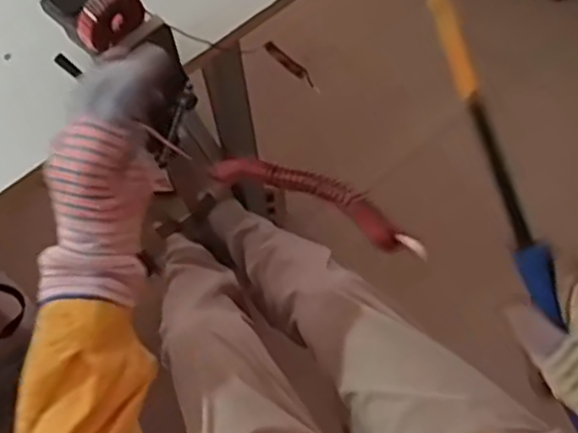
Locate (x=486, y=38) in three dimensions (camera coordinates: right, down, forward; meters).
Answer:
(0.487, -0.443, 1.717)

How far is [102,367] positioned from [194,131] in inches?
25.42

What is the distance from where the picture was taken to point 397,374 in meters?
0.662

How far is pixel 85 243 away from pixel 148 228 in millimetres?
650

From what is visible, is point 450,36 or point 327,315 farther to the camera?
point 327,315

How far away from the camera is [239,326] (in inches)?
28.34

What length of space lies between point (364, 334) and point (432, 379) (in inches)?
2.98

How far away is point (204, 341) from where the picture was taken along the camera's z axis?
0.663m

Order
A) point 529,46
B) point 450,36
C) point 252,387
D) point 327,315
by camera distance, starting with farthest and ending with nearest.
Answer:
point 529,46 → point 327,315 → point 252,387 → point 450,36

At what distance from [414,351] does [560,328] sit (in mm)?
236

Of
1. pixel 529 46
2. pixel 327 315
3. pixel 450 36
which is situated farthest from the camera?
pixel 529 46

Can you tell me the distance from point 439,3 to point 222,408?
0.399 meters

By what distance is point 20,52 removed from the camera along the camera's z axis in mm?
635

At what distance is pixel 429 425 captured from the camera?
0.640 m

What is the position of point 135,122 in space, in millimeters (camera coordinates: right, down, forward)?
(-90, -55, 392)

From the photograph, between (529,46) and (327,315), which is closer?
(327,315)

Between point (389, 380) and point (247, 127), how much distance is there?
1.428 ft

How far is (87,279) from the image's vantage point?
0.410 m

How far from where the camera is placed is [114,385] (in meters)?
0.390

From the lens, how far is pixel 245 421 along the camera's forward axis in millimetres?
623

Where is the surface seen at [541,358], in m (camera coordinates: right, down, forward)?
(0.160, 0.090, 0.445)

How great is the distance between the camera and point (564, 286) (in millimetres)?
446
